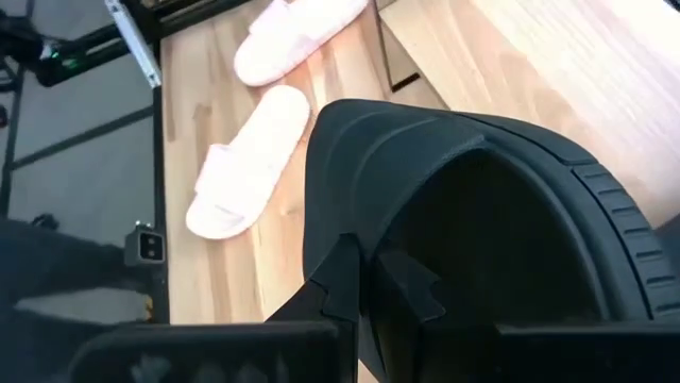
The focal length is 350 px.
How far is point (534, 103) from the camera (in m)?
0.292
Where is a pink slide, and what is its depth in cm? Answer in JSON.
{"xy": [244, 165], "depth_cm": 45.4}
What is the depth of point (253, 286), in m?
0.463
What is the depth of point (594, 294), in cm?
8.5
